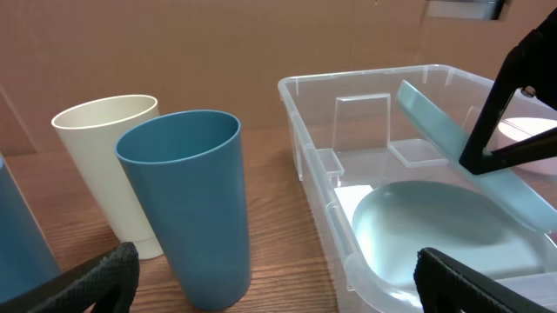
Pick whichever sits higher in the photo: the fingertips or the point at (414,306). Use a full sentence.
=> The fingertips are higher in the photo.
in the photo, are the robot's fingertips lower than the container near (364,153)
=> Yes.
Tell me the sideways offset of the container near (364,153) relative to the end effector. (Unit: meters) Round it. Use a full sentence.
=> Lining my fingers up with the container near (364,153) takes a sideways move of 0.15 m to the right.
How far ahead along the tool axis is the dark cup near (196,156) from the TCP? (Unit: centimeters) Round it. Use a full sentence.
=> Moving straight along its axis, the tool tip reaches the level of the dark cup near (196,156) after 8 cm.
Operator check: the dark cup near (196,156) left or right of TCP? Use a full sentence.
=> The dark cup near (196,156) lies to the gripper's left.
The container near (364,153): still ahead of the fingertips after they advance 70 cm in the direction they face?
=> No.
